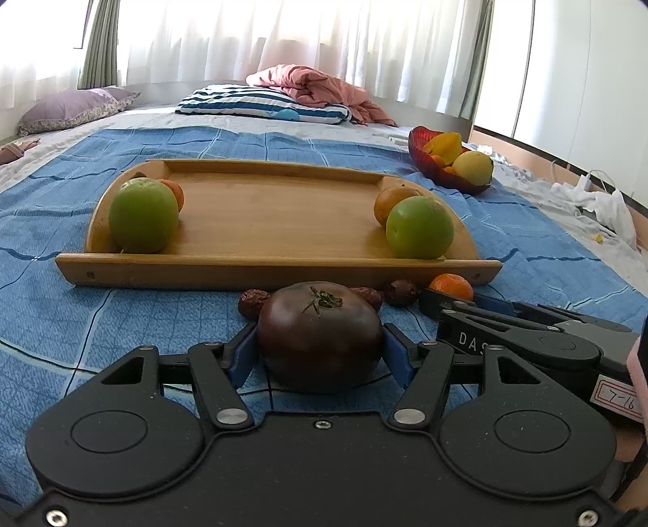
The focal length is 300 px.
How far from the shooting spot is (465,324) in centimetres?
13.1

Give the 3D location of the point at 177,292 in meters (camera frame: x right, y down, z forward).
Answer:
(-0.099, 0.025, 0.189)

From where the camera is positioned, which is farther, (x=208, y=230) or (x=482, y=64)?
(x=482, y=64)

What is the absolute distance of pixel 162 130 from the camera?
57.0 cm

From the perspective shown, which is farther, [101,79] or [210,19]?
[210,19]

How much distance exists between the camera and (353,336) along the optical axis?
127 millimetres

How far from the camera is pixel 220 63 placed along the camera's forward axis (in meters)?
1.35

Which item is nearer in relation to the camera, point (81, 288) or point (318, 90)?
point (81, 288)

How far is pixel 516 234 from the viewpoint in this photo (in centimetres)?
41.1

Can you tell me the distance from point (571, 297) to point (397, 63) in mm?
1755

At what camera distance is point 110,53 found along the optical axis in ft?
3.41

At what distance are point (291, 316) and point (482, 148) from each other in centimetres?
161.1

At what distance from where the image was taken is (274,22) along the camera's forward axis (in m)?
1.28

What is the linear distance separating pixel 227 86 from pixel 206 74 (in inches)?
13.70

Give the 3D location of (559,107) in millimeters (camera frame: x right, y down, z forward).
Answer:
(1088, -681, 942)

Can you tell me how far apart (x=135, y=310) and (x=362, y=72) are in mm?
1765

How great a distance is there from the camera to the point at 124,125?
2.531 feet

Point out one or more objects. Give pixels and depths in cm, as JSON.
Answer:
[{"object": "tray", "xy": [280, 266], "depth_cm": 19.9}, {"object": "tomato", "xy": [320, 335], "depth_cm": 12.5}]
